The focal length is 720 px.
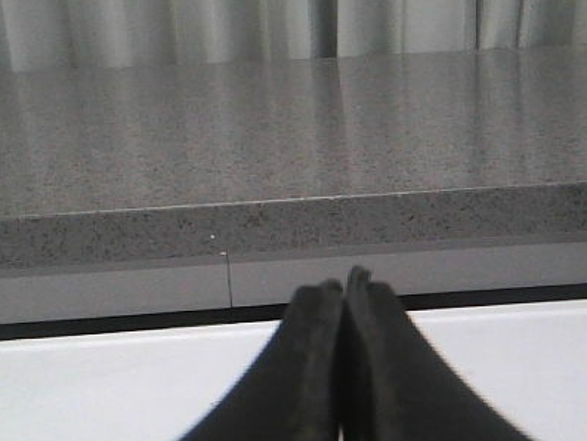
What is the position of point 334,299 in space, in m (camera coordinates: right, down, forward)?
(0.007, 0.012, 0.115)

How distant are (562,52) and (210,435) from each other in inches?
41.61

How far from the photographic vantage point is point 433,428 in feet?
0.25

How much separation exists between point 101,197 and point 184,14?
0.63m

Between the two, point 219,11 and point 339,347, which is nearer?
point 339,347

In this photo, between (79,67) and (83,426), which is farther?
(79,67)

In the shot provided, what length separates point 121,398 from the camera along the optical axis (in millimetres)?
479

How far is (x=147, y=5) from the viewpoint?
109.8cm

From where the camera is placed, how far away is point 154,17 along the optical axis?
1.11 m

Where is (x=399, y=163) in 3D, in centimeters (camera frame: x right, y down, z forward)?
(8.6, -4.6, 57.9)

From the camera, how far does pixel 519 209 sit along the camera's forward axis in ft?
1.69

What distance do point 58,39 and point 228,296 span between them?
735mm

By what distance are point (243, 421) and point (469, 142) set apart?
1.861ft

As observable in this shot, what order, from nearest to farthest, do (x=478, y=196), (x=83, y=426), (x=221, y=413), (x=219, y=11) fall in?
(x=221, y=413), (x=83, y=426), (x=478, y=196), (x=219, y=11)

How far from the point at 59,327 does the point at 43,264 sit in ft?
0.19

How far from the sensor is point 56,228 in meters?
0.53

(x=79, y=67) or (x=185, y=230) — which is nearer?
(x=185, y=230)

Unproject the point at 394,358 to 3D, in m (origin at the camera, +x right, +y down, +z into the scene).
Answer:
(0.013, 0.018, 0.094)

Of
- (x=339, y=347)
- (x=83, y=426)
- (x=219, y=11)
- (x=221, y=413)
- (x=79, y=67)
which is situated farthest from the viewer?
(x=79, y=67)

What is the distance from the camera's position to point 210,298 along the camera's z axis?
560mm

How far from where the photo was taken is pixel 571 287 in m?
0.55

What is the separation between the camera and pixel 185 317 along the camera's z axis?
22.32 inches

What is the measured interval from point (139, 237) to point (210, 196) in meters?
0.06
